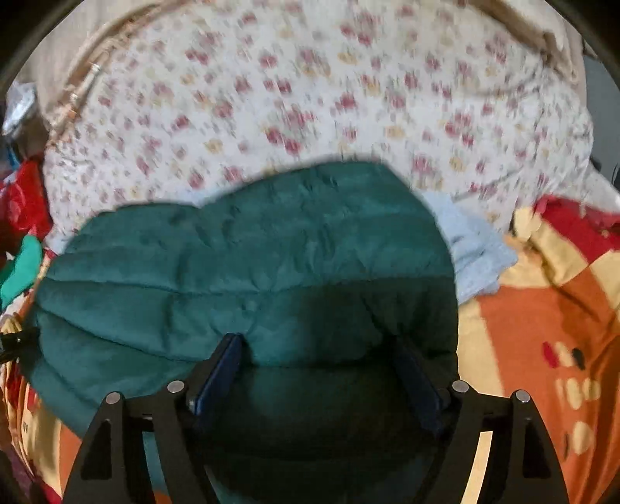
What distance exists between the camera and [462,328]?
187 millimetres

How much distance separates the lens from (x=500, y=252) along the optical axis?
20.9 centimetres

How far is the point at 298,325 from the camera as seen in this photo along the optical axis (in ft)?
0.358

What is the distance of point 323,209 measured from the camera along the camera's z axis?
16.1 centimetres

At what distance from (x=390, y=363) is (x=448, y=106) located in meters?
0.386

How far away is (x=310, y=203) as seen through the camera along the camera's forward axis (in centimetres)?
17.0

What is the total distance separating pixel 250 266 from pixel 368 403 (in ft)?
0.315

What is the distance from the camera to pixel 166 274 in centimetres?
13.6

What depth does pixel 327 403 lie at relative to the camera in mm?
90

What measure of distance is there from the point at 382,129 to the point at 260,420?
1.122ft

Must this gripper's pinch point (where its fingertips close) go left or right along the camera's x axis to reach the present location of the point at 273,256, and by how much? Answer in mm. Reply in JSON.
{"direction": "left", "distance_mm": 23}

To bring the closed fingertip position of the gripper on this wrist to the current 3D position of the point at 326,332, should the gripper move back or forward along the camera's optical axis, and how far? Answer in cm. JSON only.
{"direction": "back", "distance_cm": 2.3}

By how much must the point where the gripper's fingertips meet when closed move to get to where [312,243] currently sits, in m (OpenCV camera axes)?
(-0.001, -0.055, 0.011)

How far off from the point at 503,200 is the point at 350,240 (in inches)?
12.56

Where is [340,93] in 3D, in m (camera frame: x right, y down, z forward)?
(0.039, -0.256, 0.264)

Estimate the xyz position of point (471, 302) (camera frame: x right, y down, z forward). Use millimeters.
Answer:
(163, 28, 205)

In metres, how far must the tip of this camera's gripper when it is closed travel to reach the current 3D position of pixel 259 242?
0.071

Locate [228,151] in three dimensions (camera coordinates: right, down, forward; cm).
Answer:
(-11.8, -17.5, 29.3)

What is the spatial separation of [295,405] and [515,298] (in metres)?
0.278

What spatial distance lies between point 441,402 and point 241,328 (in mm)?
94

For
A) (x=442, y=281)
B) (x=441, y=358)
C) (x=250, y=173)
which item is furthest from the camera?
(x=250, y=173)

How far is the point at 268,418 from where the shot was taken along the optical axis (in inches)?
3.38

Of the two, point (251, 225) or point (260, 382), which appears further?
point (251, 225)

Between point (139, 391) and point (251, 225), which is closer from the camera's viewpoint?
point (139, 391)

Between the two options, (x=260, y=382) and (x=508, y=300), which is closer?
(x=260, y=382)

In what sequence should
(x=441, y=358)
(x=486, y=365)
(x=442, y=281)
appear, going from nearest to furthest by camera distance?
(x=441, y=358)
(x=442, y=281)
(x=486, y=365)

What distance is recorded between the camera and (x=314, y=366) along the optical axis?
103 mm
